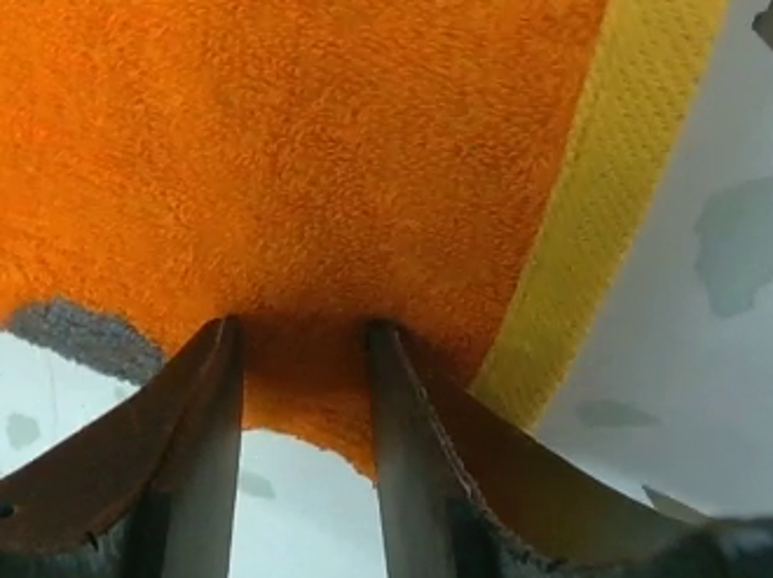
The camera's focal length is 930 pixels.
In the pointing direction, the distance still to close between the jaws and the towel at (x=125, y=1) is 3 cm.
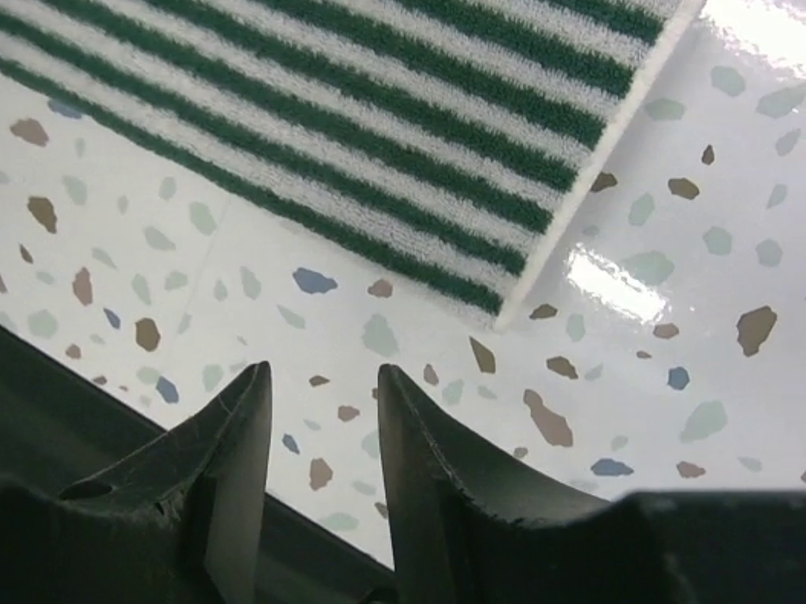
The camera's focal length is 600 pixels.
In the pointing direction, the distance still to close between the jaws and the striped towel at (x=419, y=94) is 11 cm.
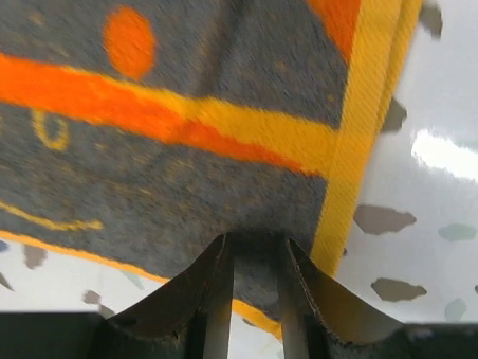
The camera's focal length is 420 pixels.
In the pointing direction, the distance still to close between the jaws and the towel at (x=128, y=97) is 3 cm.
